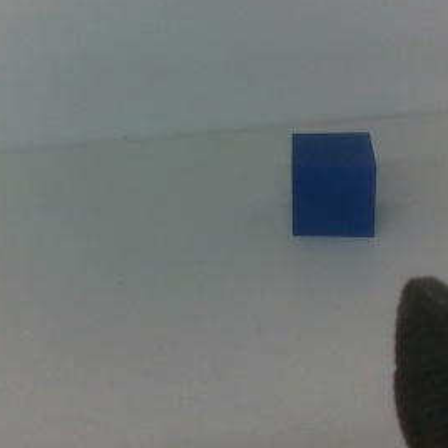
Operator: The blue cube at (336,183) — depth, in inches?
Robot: 18.5
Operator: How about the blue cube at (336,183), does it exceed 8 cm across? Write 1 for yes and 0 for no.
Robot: 0
